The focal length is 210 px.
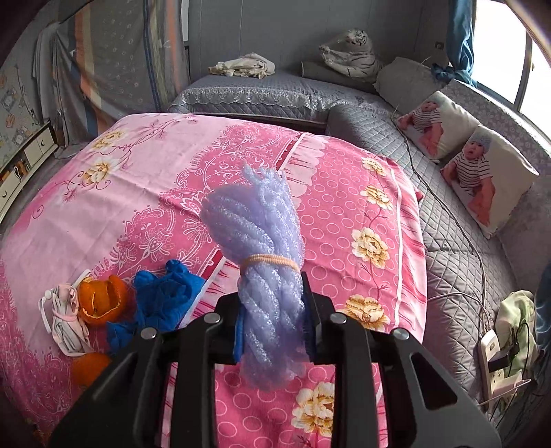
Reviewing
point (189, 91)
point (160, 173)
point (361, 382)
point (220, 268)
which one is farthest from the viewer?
point (189, 91)

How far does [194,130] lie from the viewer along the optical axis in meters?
0.356

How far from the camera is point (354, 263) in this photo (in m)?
0.198

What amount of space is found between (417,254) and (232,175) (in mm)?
274

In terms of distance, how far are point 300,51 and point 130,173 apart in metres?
2.029

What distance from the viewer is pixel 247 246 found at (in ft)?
0.341

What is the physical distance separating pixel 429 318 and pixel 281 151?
0.435 meters

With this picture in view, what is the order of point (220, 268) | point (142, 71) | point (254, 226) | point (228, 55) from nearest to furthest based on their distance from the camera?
point (254, 226) → point (220, 268) → point (142, 71) → point (228, 55)

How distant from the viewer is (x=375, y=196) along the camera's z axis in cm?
26.7

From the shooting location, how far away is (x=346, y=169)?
0.296 m

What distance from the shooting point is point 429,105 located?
2.490 feet

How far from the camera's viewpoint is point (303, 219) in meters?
0.232

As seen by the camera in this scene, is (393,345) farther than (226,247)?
No

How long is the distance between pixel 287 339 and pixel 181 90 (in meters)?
1.953

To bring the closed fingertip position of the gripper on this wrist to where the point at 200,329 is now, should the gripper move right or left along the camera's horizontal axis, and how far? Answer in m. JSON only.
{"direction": "left", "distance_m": 0.030}

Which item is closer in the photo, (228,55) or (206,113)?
(206,113)

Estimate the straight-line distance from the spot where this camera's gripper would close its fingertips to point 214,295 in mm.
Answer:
75

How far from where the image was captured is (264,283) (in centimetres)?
9.1

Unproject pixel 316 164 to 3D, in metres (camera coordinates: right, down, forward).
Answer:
(0.061, -0.087, 0.298)

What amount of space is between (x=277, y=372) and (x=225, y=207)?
0.298 ft

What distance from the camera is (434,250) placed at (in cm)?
39.9

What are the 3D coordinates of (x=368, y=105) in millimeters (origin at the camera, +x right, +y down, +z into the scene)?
(568, -718, 1054)

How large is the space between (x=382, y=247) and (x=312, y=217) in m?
0.089

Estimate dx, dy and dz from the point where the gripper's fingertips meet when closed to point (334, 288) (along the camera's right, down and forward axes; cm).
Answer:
(5.2, 2.1, 5.0)

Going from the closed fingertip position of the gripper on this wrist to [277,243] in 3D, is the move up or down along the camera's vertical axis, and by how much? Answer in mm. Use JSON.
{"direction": "up", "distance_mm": 27}

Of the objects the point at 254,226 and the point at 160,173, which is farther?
the point at 160,173

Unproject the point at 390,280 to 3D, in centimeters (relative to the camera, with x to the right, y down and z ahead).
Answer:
(12.0, 5.8, 19.2)
